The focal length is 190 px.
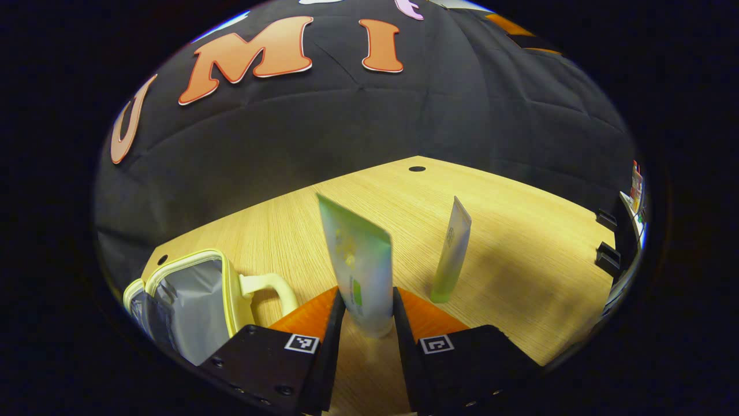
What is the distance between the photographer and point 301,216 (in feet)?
1.279

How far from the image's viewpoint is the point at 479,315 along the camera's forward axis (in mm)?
143

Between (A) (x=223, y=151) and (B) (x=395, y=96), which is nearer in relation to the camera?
(A) (x=223, y=151)

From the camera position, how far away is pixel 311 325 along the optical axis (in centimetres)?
8.3

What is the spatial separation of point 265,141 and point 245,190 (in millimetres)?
176

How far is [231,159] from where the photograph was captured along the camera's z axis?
1.262 feet

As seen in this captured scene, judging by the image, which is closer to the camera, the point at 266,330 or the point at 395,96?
the point at 266,330

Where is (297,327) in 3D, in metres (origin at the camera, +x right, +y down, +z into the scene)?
(-0.040, 0.073, 0.078)

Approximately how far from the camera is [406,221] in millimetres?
325

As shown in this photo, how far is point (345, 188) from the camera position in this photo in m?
0.498

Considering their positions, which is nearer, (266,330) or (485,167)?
(266,330)

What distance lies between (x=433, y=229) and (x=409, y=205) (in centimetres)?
9.8

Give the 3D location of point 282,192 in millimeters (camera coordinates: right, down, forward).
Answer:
(-272, -69, 530)

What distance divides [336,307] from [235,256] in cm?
30.1

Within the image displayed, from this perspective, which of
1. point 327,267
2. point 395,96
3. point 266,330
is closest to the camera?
point 266,330

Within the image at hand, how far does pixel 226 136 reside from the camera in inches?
13.36

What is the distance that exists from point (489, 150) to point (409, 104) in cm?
40.5

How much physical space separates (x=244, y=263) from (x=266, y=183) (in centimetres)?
31.1

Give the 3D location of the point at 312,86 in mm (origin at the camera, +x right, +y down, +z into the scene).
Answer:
(-158, -395, 381)

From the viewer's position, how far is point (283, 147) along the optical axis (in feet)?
1.477

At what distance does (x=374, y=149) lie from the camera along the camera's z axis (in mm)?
600

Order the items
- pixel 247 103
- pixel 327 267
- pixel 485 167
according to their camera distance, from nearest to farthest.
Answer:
pixel 327 267 < pixel 247 103 < pixel 485 167

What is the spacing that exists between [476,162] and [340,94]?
0.653 metres
